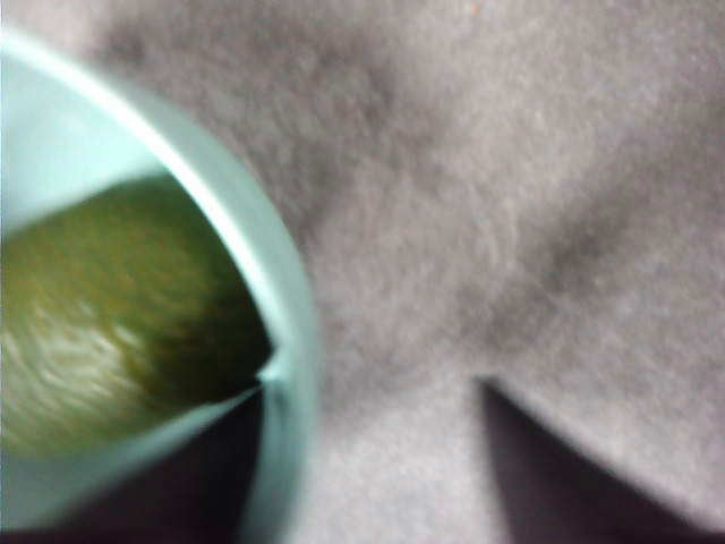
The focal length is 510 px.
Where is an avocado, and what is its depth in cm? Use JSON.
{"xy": [131, 323], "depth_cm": 8.9}
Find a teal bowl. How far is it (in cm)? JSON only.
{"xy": [82, 130], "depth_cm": 12.3}
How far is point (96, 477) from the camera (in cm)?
13.1
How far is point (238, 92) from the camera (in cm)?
12.6
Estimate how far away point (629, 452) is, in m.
0.128
